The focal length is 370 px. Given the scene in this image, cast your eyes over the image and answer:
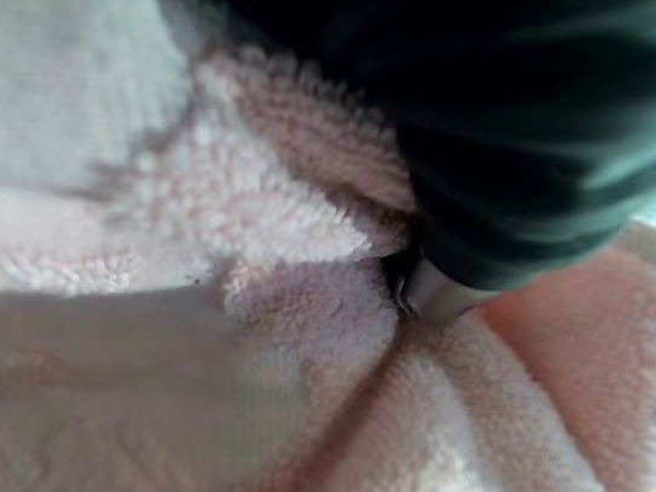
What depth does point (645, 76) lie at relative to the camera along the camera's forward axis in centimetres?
4.7

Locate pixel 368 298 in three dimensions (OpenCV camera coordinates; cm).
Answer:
(1.0, 1.3, 9.1)

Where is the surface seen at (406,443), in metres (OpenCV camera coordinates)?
(0.016, 0.041, 0.076)

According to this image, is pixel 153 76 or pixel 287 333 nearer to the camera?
pixel 153 76

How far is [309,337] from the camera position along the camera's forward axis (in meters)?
0.09

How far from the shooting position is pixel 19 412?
9.7cm

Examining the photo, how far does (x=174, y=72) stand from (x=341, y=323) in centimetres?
6.1

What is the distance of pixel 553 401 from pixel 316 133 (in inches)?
2.97

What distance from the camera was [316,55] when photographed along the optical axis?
0.223 feet

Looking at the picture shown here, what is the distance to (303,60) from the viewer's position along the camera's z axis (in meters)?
0.07

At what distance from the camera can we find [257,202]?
8.4cm

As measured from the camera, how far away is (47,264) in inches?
3.68

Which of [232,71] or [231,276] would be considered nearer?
[232,71]

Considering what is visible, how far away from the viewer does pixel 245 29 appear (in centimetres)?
6.7

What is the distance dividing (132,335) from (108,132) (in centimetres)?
5.5

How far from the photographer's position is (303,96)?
72mm

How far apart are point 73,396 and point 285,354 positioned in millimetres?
60

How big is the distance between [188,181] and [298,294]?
0.04 meters

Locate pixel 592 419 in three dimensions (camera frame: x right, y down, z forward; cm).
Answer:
(5.4, 3.5, 7.6)

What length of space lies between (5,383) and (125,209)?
66 millimetres

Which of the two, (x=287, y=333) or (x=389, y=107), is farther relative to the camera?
(x=287, y=333)
